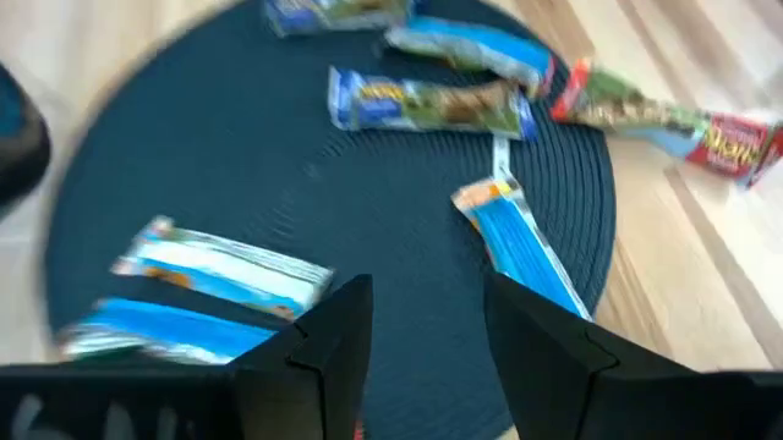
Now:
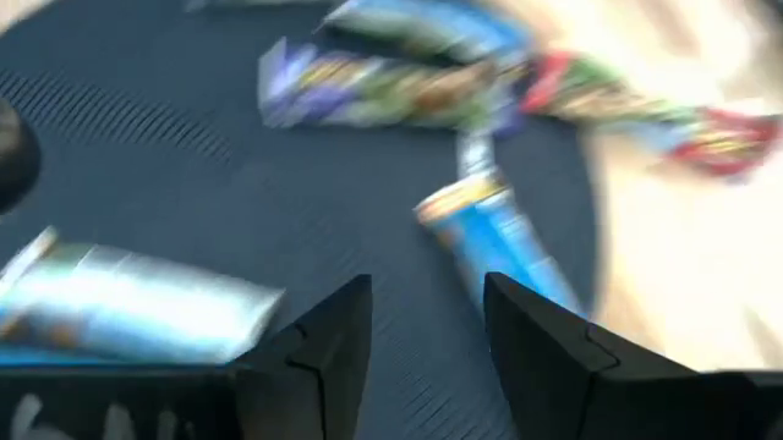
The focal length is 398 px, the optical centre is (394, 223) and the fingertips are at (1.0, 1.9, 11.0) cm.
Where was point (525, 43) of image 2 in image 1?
[552, 60]
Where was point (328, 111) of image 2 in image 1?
[385, 118]
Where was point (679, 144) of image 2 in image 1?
[694, 149]
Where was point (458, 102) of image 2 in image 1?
[492, 111]
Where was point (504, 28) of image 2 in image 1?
[535, 48]
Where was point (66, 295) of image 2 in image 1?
[177, 261]
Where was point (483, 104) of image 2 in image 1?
[510, 114]
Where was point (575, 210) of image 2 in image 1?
[593, 204]
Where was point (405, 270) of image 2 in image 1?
[440, 248]
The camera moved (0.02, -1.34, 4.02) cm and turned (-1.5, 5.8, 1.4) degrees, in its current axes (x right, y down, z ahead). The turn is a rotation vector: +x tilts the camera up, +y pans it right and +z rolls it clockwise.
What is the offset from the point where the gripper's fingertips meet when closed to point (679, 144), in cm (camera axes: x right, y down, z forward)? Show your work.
Match in image 1: (694, 149)
Lens distortion: small
Without the rotation = (694, 149) rotated by (1.5, -5.8, -1.4) degrees = (635, 137)
Shift in x = 635 − 679 = -44 px
Pixels from centre = 635 − 394 = 241 px
Depth = (focal length × move right − pixels from centre × move ahead) ÷ shift = (398 × 0.02 − 241 × 4.02) ÷ (-44) = (7.96 − 968.82) ÷ (-44) = -960.86 ÷ (-44) = 21.8 cm
Right of the camera ≈ 15.8 cm
Down from the camera ≈ -4.4 cm
Offset = (right, down, depth) − fingertips = (15.8, -4.4, 21.8) − (1.0, 1.9, 11.0) = (14.8, -6.3, 10.8) cm
Between the fingers? no
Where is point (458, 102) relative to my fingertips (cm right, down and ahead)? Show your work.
Match in image 1: (492, 111)
Lens distortion: small
Without the rotation = (492, 111) rotated by (1.5, -5.8, -1.4) degrees = (448, 100)
Shift in x = 448 − 458 = -10 px
Pixels from centre = 448 − 394 = 54 px
Depth = (focal length × move right − pixels from centre × move ahead) ÷ shift = (398 × 0.02 − 54 × 4.02) ÷ (-10) = (7.96 − 217.08) ÷ (-10) = -209.12 ÷ (-10) = 20.9 cm
Right of the camera = (x − centre x) × depth ÷ focal length = (458 − 394) × 20.9 ÷ 398 = 3.4 cm
Down from the camera = (y − centre y) × depth ÷ focal length = (102 − 223) × 20.9 ÷ 398 = -6.4 cm
Offset = (right, down, depth) − fingertips = (3.4, -6.4, 20.9) − (1.0, 1.9, 11.0) = (2.4, -8.3, 9.9) cm
Between the fingers? no
